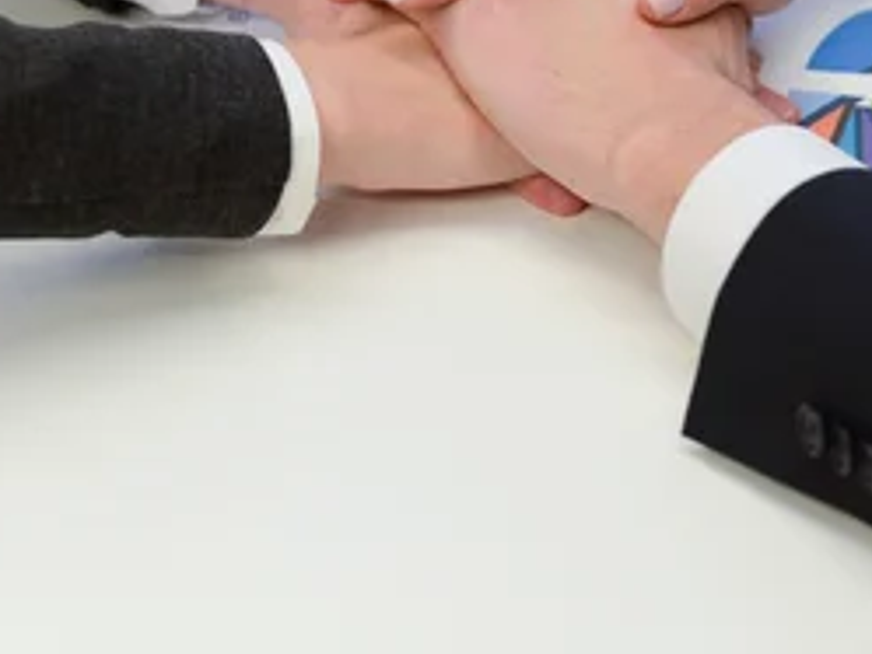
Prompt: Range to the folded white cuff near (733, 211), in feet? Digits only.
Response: 4.7

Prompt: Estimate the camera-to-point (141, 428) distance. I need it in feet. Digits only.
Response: 4.6

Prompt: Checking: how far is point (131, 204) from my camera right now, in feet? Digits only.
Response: 4.8

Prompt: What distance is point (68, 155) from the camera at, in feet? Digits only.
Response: 4.7

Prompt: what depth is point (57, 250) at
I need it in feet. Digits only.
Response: 4.9

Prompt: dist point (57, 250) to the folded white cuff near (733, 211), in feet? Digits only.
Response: 0.9

